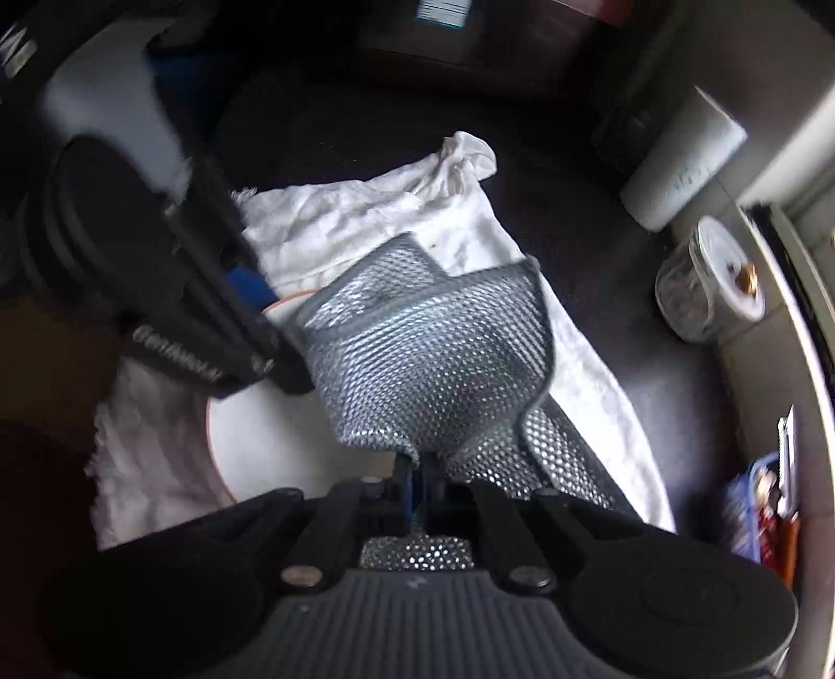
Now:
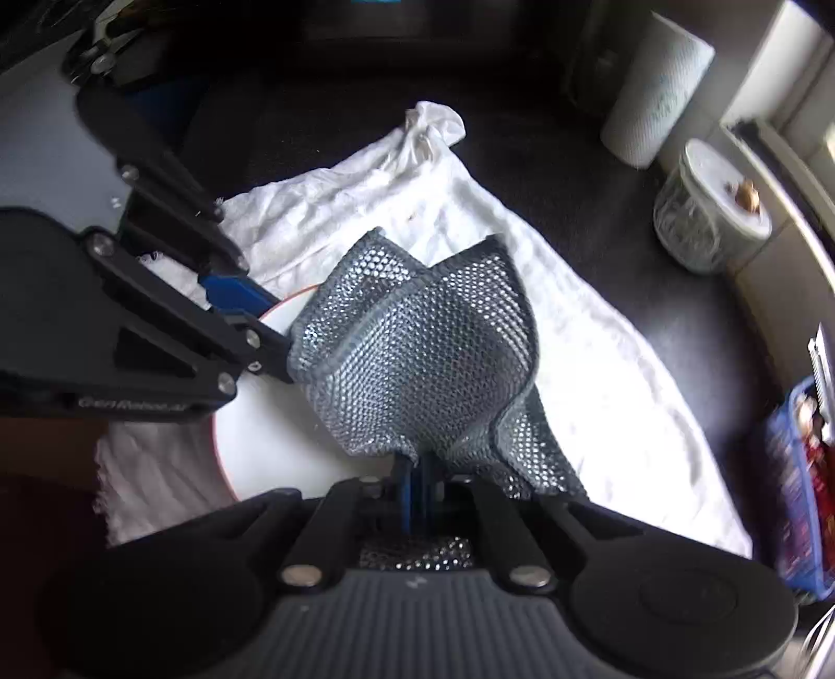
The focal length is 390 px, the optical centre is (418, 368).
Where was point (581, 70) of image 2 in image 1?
[615, 126]
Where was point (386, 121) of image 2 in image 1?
[423, 144]
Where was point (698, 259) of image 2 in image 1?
[690, 328]
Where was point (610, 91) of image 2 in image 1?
[638, 151]
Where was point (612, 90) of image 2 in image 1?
[640, 151]
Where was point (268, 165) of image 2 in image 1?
[304, 166]
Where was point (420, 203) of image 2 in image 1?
[445, 233]
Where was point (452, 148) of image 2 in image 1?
[481, 182]
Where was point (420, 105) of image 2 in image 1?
[459, 135]
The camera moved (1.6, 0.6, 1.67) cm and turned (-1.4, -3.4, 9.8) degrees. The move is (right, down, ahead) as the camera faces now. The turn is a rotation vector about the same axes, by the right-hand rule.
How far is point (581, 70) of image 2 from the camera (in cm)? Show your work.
Match in image 1: (615, 126)
Lens distortion: too large to triangulate
Depth ≈ 34.2 cm
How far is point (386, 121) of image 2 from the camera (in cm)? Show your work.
Match in image 1: (423, 144)
Lens distortion: too large to triangulate
Depth ≈ 30.4 cm
